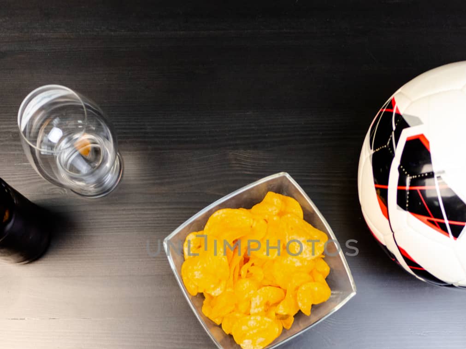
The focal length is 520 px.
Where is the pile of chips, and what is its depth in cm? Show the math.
Location: (256, 270)
Opposite edges: (212, 321), (302, 218)
Size in pixels = √((302 − 212)² + (321 − 218)²) = 137 px
Physical size ≈ 13.9 cm
Distance = focal length × physical size ÷ size in pixels = 520 × 13.9 ÷ 137 = 52.8 cm
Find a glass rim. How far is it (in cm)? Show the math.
Location: (31, 99)
Opposite edges: (18, 123), (77, 92)
Size in pixels = √((77 − 18)² + (123 − 92)²) = 67 px
Physical size ≈ 6.8 cm
Distance = focal length × physical size ÷ size in pixels = 520 × 6.8 ÷ 67 = 52.8 cm
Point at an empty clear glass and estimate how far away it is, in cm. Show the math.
Location: (69, 141)
Opposite edges: (31, 93), (109, 191)
Size in pixels = √((109 − 31)² + (191 − 93)²) = 125 px
Physical size ≈ 13.7 cm
Distance = focal length × physical size ÷ size in pixels = 520 × 13.7 ÷ 125 = 57.0 cm
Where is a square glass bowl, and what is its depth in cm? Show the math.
Location: (246, 202)
Opposite edges: (197, 212), (330, 314)
Size in pixels = √((330 − 197)² + (314 − 212)²) = 168 px
Physical size ≈ 17.6 cm
Distance = focal length × physical size ÷ size in pixels = 520 × 17.6 ÷ 168 = 54.5 cm
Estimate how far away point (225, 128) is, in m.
0.606
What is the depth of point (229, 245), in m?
0.529
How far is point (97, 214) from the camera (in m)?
0.592
